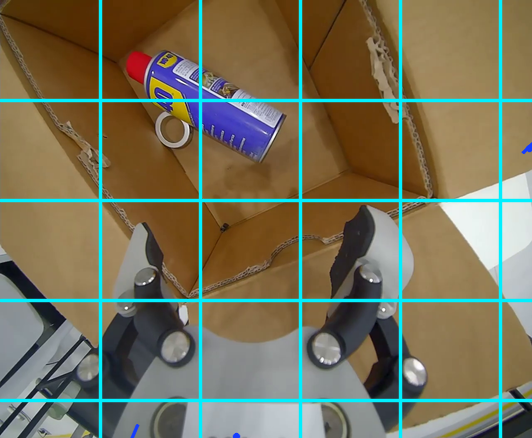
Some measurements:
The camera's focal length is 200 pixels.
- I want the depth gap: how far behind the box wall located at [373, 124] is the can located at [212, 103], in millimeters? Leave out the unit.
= 47
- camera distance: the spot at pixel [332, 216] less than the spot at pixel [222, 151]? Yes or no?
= Yes
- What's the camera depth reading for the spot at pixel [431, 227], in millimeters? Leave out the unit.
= 135
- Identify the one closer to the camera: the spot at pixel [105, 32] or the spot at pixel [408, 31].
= spot at pixel [408, 31]
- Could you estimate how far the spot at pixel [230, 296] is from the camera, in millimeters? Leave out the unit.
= 180
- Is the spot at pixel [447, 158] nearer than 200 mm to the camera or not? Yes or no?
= Yes
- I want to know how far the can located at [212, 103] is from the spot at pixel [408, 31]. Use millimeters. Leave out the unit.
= 175
